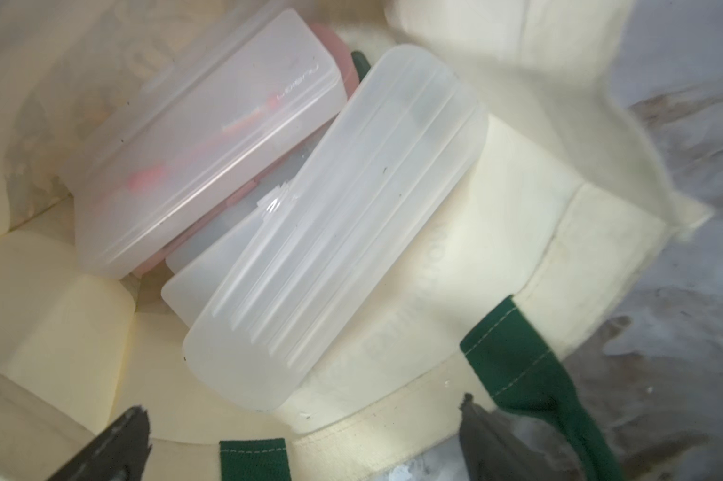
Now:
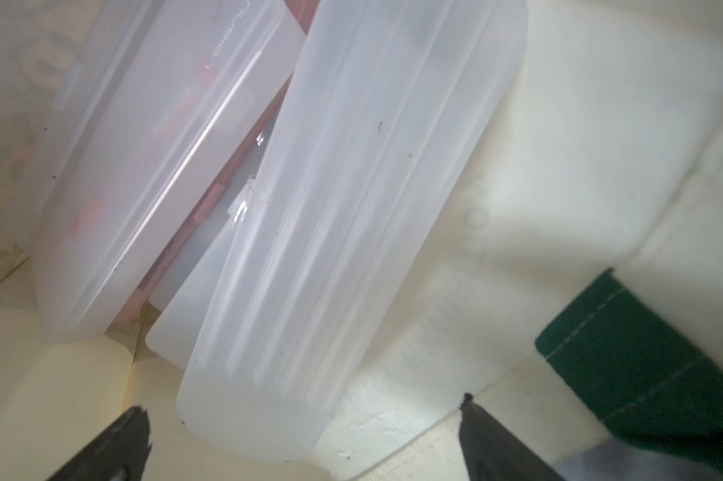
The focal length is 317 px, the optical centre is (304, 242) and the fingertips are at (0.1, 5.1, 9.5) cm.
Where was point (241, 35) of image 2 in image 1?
[308, 85]
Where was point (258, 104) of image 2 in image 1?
[302, 132]
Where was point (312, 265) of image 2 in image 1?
[316, 257]
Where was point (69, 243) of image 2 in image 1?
[122, 195]
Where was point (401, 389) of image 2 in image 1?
[358, 371]
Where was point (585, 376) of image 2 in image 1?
[486, 366]
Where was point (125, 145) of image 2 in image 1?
[193, 136]
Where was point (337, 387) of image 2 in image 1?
[311, 356]
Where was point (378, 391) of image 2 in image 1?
[340, 371]
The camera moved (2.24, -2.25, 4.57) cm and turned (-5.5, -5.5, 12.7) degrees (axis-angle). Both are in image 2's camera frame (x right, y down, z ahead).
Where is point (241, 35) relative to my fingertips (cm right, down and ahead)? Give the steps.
In image 1: (308, 85)
Lens distortion: small
Corrected for the turn = (308, 85) rotated by (5.5, 5.5, -12.7) degrees = (299, 45)
Disparity in x = 299 − 241 = 58 px
Pixels from centre = 299 − 304 = -5 px
Depth = (focal length × move right − pixels from centre × move ahead) / disparity = (317 × 2.24 − (-5) × 4.57) / 58 = (710.08 − (-22.85)) / 58 = 732.93 / 58 = 12.6 cm
Right of the camera ≈ -2.5 cm
Down from the camera ≈ -7.7 cm
From the fingertips = (right, down, depth) − fingertips = (-2.5, -7.7, 12.6) − (0.1, 5.1, 9.5) = (-2.6, -12.8, 3.1) cm
If I closed now, would that point be between the fingertips? no
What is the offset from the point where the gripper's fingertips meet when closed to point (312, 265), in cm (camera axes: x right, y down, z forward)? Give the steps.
In image 1: (316, 257)
Lens distortion: small
Corrected for the turn = (316, 257) rotated by (5.5, 5.5, -12.7) degrees = (346, 220)
Disparity in y = 220 − 265 = -45 px
Pixels from centre = 220 − 242 = -22 px
Depth = (focal length × move down − pixels from centre × move ahead) / disparity = (317 × (-2.25) − (-22) × 4.57) / (-45) = (-713.25 − (-100.54)) / (-45) = -612.71 / (-45) = 13.6 cm
Right of the camera = (x − centre x) × depth / focal length = (312 − 304) × 13.6 / 317 = 0.3 cm
Down from the camera = (y − centre y) × depth / focal length = (265 − 242) × 13.6 / 317 = 1.0 cm
From the fingertips = (right, down, depth) − fingertips = (0.3, 1.0, 13.6) − (0.1, 5.1, 9.5) = (0.2, -4.1, 4.1) cm
If I closed now, would that point be between the fingertips? no
